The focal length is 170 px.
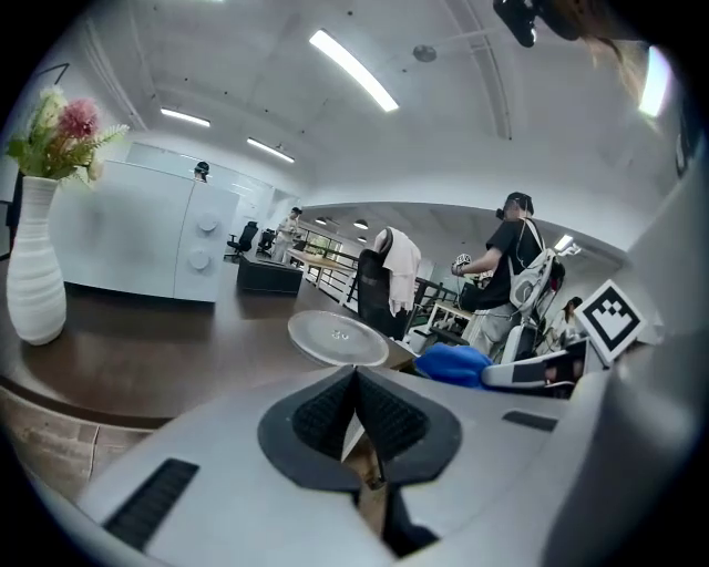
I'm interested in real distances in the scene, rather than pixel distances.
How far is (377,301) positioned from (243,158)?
5.38 meters

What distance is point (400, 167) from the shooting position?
2711 millimetres

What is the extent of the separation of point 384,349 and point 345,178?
4425 millimetres

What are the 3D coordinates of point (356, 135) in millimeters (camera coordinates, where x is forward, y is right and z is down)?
(3029, 73, -3321)

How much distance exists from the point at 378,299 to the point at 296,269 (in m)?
0.41

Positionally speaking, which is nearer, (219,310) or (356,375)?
(356,375)

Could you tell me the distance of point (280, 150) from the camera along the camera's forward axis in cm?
342.1

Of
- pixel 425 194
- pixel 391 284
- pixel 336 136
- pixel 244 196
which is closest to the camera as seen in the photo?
pixel 391 284

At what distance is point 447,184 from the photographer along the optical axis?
2.16 m

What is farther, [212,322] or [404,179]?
[404,179]

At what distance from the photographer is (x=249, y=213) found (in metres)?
4.11

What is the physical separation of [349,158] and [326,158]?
1103 millimetres

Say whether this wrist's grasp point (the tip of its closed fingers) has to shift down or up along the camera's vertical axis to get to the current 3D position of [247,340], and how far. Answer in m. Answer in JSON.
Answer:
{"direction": "down", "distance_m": 0.052}

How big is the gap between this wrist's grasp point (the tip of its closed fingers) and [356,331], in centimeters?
37.1

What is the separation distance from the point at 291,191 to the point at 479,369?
5760 mm

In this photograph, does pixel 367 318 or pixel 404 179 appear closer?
pixel 367 318

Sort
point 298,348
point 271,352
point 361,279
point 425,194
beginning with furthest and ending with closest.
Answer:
point 425,194, point 361,279, point 298,348, point 271,352

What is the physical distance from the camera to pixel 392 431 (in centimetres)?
6.4

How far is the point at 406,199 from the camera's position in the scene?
8.746ft

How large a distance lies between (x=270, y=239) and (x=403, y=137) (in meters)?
4.43

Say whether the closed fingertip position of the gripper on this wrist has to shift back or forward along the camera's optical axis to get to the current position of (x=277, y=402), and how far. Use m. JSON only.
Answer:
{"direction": "back", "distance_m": 0.055}

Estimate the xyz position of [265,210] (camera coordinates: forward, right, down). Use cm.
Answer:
(438.7, -258.5, -214.3)

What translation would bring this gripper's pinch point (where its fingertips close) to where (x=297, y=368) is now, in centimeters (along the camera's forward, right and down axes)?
(14.3, -10.0, 8.8)

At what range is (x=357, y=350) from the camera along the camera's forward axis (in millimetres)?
377

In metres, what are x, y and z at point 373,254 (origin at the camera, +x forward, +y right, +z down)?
(0.743, 0.094, -0.132)

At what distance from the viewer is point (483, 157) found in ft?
5.71

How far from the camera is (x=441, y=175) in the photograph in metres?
2.21
